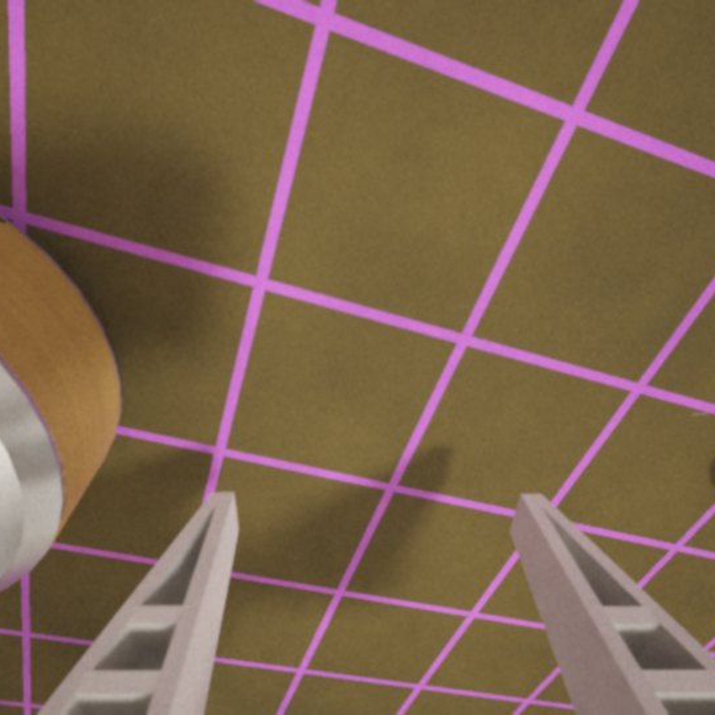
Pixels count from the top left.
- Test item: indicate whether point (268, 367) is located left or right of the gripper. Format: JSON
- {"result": "left"}
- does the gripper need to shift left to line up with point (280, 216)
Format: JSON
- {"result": true}
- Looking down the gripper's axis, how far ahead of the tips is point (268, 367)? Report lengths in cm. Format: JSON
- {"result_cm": 2.5}
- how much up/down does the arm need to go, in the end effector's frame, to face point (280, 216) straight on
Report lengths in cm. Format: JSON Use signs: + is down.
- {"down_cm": -5.3}
